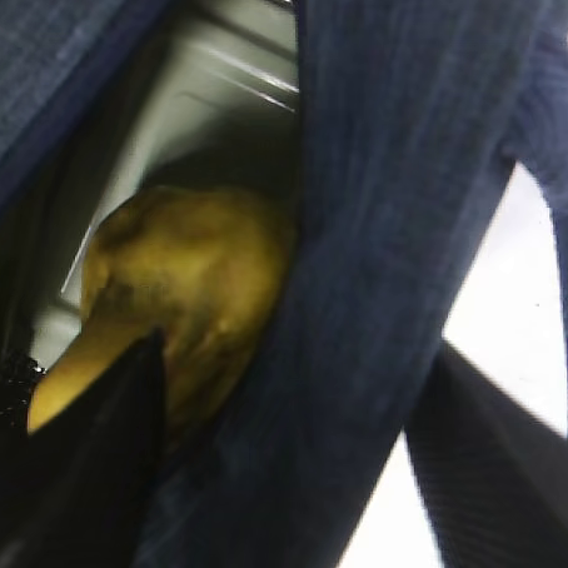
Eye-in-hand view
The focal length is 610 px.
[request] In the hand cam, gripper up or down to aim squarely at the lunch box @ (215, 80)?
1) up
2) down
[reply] 1)
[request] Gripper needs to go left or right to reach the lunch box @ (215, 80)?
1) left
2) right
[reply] 1)
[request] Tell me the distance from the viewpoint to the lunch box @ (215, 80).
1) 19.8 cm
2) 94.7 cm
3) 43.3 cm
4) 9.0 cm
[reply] 1)
